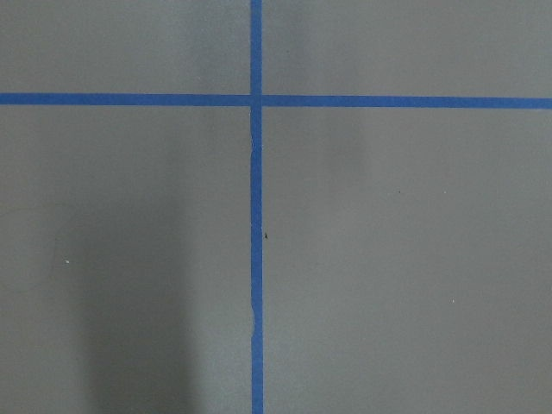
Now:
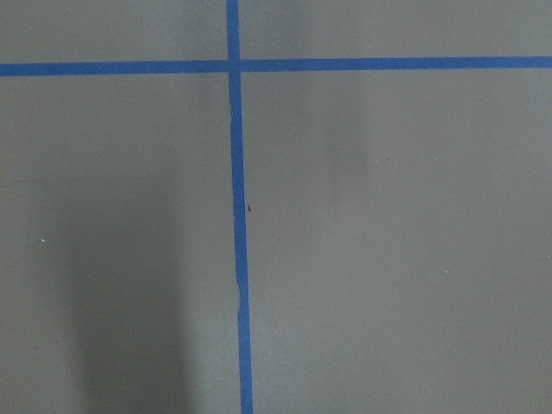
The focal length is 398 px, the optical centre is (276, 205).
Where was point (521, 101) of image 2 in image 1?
[526, 140]
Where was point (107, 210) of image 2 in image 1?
[130, 233]
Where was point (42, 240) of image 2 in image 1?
[66, 260]
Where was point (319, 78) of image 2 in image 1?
[336, 113]
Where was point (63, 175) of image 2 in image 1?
[89, 199]
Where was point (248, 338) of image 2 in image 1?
[261, 362]
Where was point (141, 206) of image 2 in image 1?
[163, 231]
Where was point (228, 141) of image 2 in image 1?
[248, 171]
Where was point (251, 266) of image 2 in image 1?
[266, 292]
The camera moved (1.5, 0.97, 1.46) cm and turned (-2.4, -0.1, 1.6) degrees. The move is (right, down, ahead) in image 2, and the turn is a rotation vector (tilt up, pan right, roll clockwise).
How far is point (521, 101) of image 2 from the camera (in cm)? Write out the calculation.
In image 1: (526, 140)
Lens distortion: small
Corrected for the turn = (526, 140) rotated by (2.4, 0.1, -1.6) degrees = (527, 116)
Parallax in y = 116 - 101 = 15 px
Pixels from centre = 116 - 205 = -89 px
Depth = (focal length × move down - pixels from centre × move ahead) / parallax = (398 × 0.97 - (-89) × 1.46) / 15 = (386.06 - (-129.94)) / 15 = 516 / 15 = 34.4 cm
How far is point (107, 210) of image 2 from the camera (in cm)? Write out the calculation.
In image 1: (130, 233)
Lens distortion: small
Corrected for the turn = (130, 233) rotated by (2.4, 0.1, -1.6) degrees = (132, 220)
Parallax in x = 132 - 107 = 25 px
Pixels from centre = 132 - 276 = -144 px
Depth = (focal length × move right - pixels from centre × move ahead) / parallax = (398 × 1.5 - (-144) × 1.46) / 25 = (597 - (-210.24)) / 25 = 807.24 / 25 = 32.3 cm
